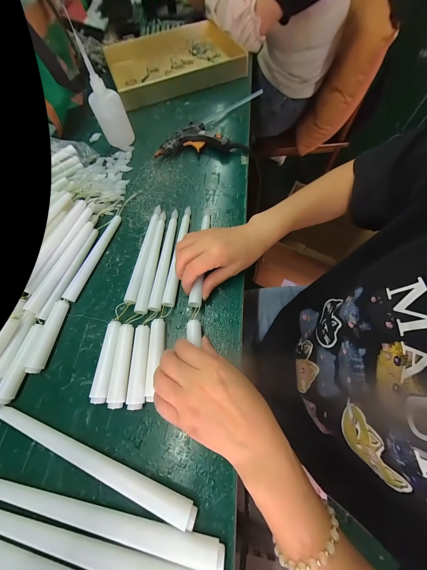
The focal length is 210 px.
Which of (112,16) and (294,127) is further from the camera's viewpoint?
(294,127)

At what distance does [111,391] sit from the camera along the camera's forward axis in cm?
23.6

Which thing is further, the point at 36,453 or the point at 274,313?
the point at 274,313

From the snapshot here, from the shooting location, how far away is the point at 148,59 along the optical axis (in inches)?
20.25

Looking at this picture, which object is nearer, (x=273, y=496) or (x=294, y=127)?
(x=273, y=496)

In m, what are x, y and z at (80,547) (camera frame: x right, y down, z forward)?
(-0.117, 0.228, 0.199)

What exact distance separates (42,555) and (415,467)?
31.9 cm

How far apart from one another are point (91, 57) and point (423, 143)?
2.463 ft

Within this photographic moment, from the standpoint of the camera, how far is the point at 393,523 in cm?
21.7

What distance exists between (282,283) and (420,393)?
82.4cm

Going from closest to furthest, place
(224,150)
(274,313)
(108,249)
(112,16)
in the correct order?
(108,249) → (224,150) → (274,313) → (112,16)

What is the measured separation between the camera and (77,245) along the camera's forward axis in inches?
12.28

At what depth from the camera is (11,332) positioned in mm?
259

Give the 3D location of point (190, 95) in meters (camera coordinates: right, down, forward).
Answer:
(-0.052, -0.424, 0.454)

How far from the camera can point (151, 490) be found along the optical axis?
21.1 centimetres

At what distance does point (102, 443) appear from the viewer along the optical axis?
0.233 meters

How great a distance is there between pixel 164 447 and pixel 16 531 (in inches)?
5.58

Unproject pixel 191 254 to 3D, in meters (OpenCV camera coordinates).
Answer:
(-0.028, -0.039, 0.257)

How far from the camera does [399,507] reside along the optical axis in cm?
21.1

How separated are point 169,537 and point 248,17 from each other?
90.7cm

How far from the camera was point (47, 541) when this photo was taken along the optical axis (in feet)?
0.656

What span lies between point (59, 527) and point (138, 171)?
1.550ft

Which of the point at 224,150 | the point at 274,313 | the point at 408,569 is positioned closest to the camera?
the point at 408,569
